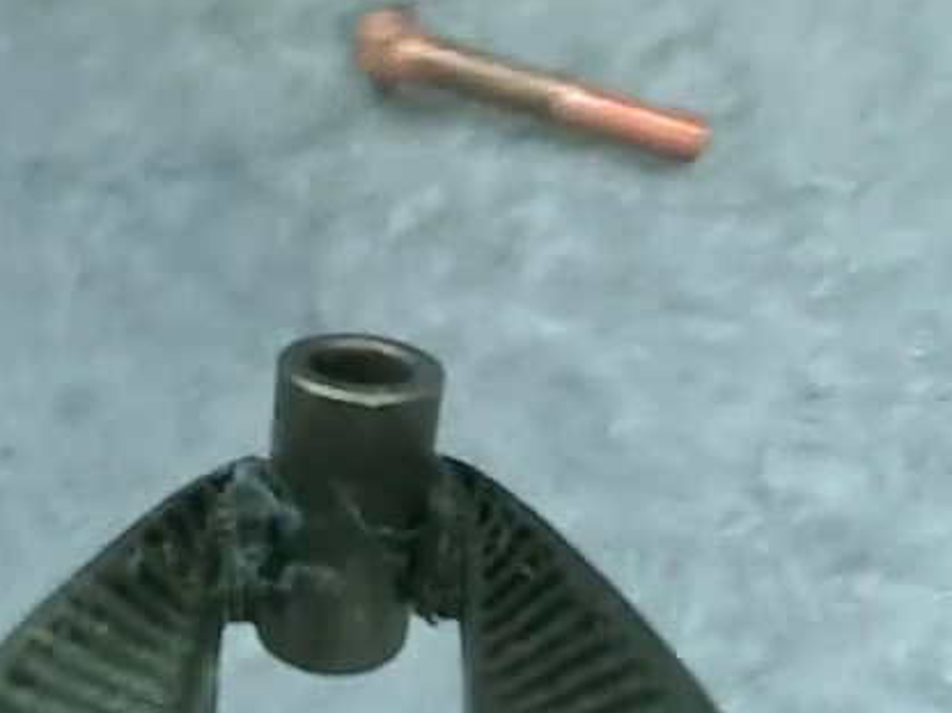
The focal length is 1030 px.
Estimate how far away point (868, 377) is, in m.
0.204
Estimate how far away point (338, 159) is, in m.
0.230
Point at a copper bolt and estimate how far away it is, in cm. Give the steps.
Pixel: (395, 51)
Opposite edges: (357, 33), (689, 159)
Apparent span = sqrt((689 - 357)^2 + (159 - 33)^2) = 355 px
Real span ≈ 7.3 cm
Distance from the camera = focal length * real span / apparent span = 1030 * 7.3 / 355 = 21.2 cm
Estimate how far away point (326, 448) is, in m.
0.106
